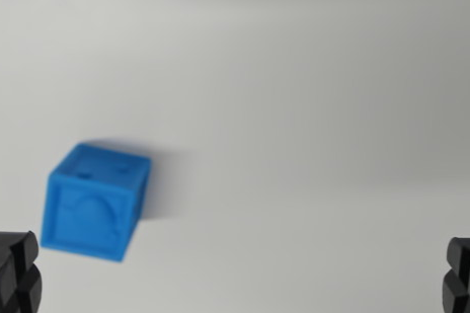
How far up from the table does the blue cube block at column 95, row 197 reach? Around 2.0 inches
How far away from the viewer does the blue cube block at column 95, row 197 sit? Around 12.8 inches
